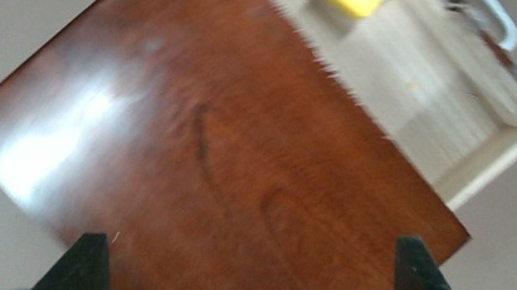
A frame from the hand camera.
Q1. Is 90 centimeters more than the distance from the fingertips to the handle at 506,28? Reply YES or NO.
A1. YES

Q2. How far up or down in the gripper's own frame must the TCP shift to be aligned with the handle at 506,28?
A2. 8.3 centimeters up

